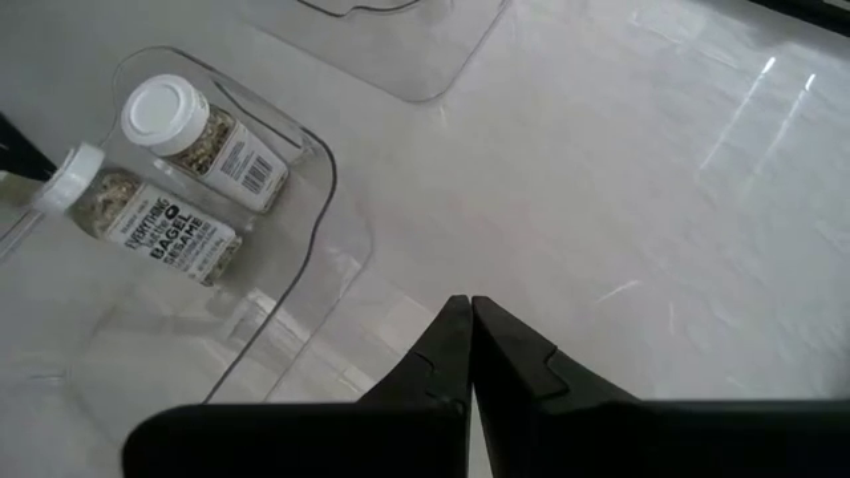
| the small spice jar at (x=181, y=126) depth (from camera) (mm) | 233 |
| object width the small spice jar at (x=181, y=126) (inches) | 1.7 |
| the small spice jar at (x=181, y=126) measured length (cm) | 11.1 |
